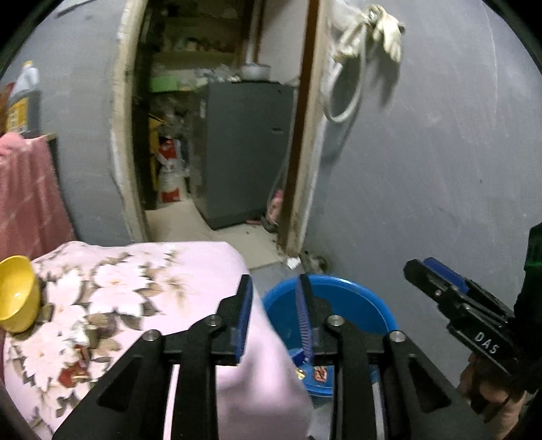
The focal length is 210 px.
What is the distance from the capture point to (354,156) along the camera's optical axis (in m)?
0.756

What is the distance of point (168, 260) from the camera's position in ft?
0.927

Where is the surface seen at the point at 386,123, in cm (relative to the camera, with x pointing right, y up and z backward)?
(40.4, 37.0, -58.4)

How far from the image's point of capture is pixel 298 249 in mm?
1090

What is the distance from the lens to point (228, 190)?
112.9 centimetres

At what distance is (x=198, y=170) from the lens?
1.160 metres

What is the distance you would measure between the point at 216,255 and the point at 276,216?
94.3 centimetres

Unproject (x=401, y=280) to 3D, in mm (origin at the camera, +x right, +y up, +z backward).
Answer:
(484, -196, -652)

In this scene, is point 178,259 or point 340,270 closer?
point 178,259

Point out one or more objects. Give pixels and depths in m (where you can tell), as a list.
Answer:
- yellow bowl [14, 293]
- pink floral blanket [136, 304]: 0.213 m

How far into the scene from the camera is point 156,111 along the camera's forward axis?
1.265 m

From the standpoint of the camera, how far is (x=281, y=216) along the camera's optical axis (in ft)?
3.578

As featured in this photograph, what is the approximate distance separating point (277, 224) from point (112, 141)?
0.961m

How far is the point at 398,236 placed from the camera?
2.121 feet

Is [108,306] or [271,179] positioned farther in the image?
[271,179]

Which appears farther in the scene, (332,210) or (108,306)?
(332,210)

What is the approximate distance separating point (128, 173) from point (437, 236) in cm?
99.8

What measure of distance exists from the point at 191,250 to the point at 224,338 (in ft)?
0.894
